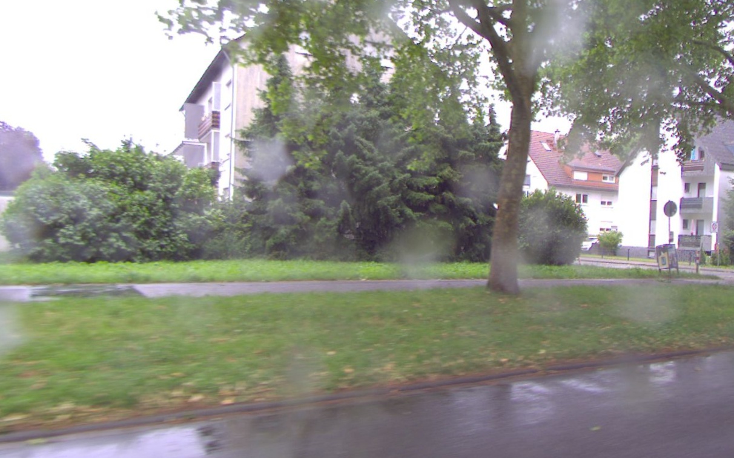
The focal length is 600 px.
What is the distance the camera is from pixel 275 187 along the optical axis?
85.6 ft

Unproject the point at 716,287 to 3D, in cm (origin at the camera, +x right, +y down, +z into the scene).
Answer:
(923, 149, 1535)

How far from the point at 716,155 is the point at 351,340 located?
4582 centimetres

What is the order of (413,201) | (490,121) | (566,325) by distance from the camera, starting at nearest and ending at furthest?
(566,325)
(413,201)
(490,121)

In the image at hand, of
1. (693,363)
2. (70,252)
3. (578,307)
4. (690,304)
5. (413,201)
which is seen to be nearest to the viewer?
(693,363)

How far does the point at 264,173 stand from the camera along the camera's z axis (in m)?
26.5

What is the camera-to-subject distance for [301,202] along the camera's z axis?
2642cm

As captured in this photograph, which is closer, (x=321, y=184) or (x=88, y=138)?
(x=88, y=138)

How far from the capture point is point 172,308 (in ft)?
29.2

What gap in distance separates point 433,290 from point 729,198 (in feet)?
125

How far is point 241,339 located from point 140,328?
1439mm

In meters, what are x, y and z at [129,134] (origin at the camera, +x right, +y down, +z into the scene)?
(-9.77, -3.76, 25.03)

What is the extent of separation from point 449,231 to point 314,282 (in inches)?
679

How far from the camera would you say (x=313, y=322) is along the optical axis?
27.3 ft

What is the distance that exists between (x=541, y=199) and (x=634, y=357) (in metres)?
24.2

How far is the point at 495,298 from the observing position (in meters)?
10.9

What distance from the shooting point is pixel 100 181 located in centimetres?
2210

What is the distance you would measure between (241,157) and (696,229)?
36.6m

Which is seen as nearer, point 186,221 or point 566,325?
point 566,325

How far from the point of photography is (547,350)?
23.8 feet

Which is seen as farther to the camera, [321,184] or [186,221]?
[321,184]

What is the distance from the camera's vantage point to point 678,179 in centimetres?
4692

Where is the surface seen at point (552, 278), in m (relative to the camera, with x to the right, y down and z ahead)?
(5.43, 1.41, 17.24)
